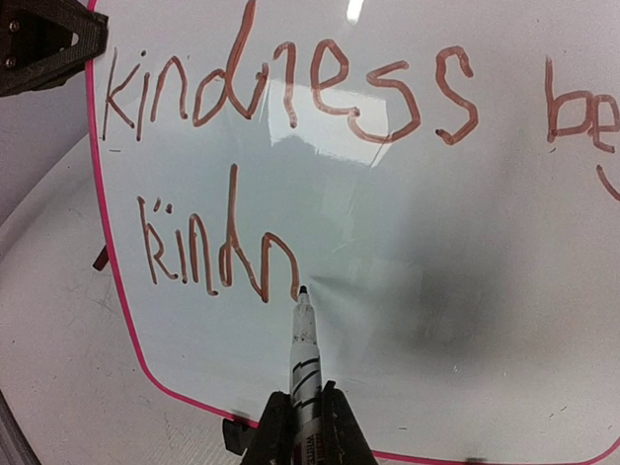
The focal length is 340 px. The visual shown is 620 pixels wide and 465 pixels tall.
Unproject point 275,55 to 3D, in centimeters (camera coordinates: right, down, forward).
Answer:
(-1.3, -6.7, 11.7)

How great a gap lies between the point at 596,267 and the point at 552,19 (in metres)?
0.099

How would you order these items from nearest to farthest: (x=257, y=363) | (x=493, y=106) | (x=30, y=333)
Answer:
1. (x=493, y=106)
2. (x=257, y=363)
3. (x=30, y=333)

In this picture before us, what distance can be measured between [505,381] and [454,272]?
2.75 inches

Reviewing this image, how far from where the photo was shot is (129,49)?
13.3 cm

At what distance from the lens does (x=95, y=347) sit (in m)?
0.283

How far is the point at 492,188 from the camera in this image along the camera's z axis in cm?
11.2

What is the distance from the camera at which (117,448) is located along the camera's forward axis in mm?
221

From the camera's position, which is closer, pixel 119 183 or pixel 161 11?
pixel 161 11

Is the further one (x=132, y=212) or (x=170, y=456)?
(x=170, y=456)

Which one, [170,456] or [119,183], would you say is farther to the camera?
[170,456]

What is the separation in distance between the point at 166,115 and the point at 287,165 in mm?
63

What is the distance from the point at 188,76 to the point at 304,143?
0.061 meters

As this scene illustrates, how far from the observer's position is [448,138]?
111 mm

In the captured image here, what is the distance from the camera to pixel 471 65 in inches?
3.90

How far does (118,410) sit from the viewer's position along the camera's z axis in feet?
0.796

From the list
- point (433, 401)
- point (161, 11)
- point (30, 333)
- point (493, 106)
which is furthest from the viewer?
point (30, 333)

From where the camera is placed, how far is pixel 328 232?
137 mm

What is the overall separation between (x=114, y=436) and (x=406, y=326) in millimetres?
269

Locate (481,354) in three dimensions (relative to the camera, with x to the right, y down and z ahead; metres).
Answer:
(0.079, 0.056, 0.137)

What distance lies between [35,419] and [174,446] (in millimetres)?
181

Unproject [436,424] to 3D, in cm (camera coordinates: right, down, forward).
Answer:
(7.1, 10.6, 15.9)

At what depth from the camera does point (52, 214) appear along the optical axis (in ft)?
1.383
